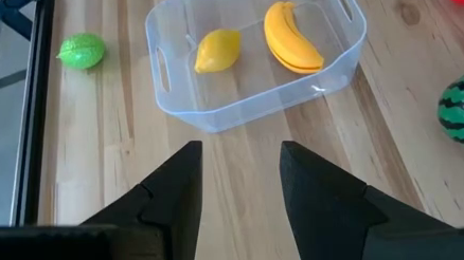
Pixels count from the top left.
<question>Claim one: the banana sits left of the yellow lemon. Claim two: the banana sits right of the yellow lemon. Which claim is true, the second claim or the first claim?</question>
<answer>The second claim</answer>
<question>If a sideways scanning beam hits the banana after the yellow lemon, is it travelling toward the right or left?</question>
<answer>Right</answer>
